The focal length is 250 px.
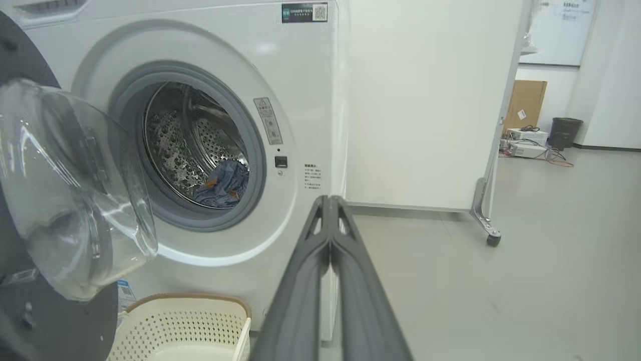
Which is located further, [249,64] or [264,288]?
[264,288]

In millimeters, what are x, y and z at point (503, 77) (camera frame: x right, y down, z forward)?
(656, -366, 857)

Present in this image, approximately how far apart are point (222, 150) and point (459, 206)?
1.004 metres

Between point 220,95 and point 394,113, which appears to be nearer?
point 220,95

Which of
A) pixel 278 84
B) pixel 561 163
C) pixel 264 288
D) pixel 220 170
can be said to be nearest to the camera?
pixel 278 84

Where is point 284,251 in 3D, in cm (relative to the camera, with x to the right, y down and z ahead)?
(-6.9, 14.0, 48.0)

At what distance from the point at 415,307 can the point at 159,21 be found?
84.6 cm

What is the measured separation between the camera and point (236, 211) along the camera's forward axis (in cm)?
48.2

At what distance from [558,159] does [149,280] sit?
9.058 ft

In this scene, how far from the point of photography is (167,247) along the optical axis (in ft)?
1.791

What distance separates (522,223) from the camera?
3.538 feet

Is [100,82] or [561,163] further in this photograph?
[561,163]

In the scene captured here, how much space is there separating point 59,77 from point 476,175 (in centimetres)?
128.5

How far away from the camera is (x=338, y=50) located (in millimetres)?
366

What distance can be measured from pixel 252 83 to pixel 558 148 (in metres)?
2.846

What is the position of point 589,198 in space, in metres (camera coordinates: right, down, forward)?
(1.497, 0.101, 1.293)

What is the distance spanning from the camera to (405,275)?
0.797 m

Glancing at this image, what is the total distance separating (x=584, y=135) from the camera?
2.019m

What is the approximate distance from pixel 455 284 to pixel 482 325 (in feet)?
0.465

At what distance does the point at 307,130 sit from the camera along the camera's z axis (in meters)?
0.385

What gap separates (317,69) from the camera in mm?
350

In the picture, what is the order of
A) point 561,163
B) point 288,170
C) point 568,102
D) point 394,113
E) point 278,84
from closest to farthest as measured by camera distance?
point 278,84
point 288,170
point 394,113
point 561,163
point 568,102

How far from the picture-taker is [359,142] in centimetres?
101.0
